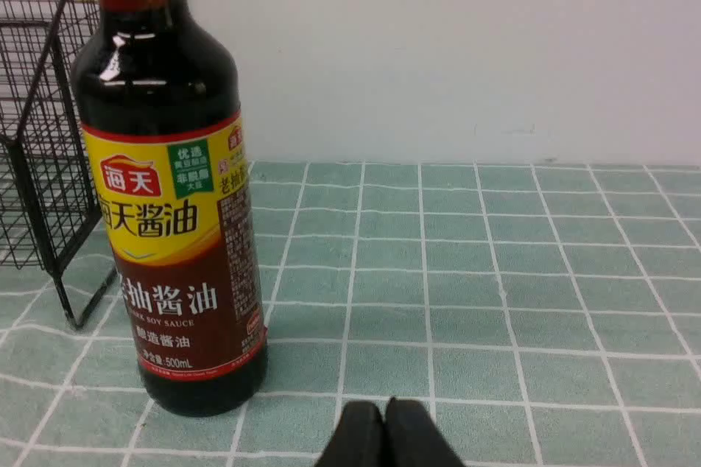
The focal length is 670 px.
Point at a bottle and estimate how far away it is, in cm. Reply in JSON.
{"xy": [156, 93], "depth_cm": 22.6}
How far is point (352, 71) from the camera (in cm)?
53.3
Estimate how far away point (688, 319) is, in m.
0.400
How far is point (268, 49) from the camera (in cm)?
52.4
